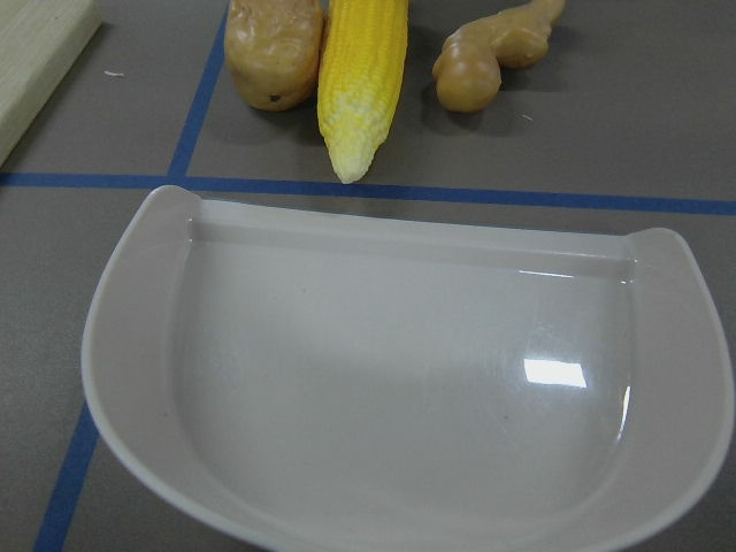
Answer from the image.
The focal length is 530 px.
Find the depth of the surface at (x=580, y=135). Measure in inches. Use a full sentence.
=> From the lens, the surface at (x=580, y=135) is about 12.2 in away.
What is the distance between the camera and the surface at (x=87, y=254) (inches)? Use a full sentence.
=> The z-distance from the camera to the surface at (x=87, y=254) is 10.1 in.
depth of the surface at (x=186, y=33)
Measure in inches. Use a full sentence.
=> Relative to the camera, the surface at (x=186, y=33) sits at a depth of 14.4 in.
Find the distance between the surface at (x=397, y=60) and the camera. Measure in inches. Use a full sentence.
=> The surface at (x=397, y=60) lies at roughly 11.4 in from the camera.
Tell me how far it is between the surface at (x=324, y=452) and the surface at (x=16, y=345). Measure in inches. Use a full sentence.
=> The distance separating the surface at (x=324, y=452) and the surface at (x=16, y=345) is roughly 5.6 in.
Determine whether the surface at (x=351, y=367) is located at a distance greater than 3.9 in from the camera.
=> yes
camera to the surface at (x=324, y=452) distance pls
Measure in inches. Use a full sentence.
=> The camera sees the surface at (x=324, y=452) at a depth of 8.0 in.
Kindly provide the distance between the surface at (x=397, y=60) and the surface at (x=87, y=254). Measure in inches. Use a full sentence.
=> In the real scene, the surface at (x=397, y=60) and the surface at (x=87, y=254) are separated by 7.4 in, point to point.
